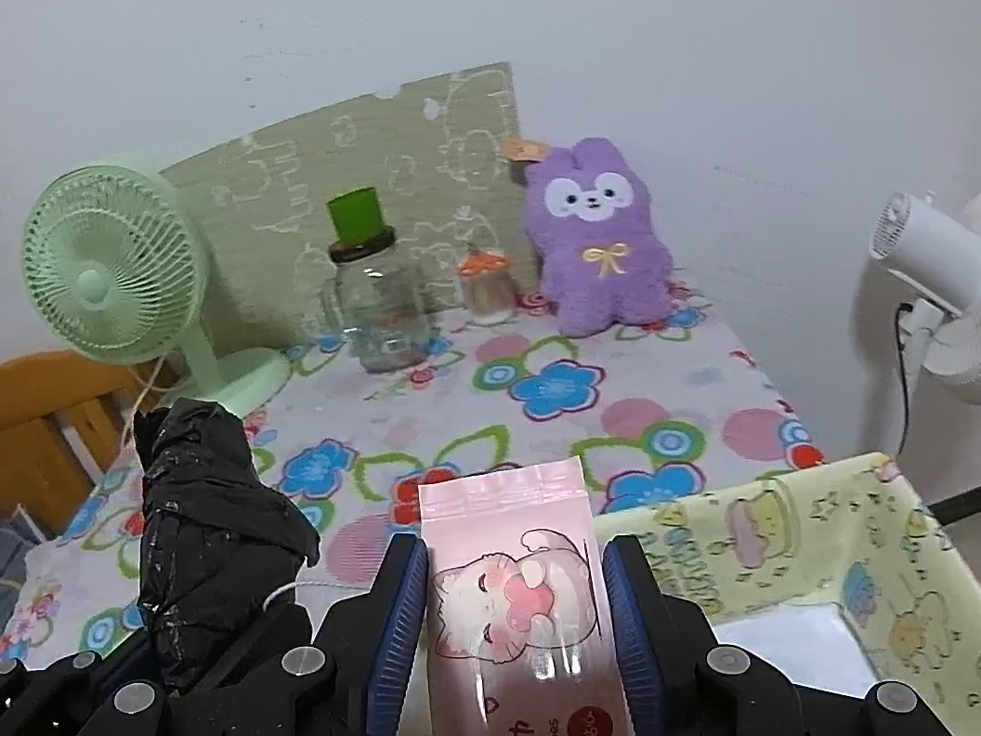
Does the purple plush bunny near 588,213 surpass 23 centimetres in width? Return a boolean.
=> False
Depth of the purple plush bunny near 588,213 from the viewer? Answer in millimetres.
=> I'd estimate 542 millimetres.
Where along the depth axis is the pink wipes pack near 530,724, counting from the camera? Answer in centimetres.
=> Maybe 9.7 centimetres.
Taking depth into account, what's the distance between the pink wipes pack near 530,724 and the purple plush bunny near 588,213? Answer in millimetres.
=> My estimate is 516 millimetres.
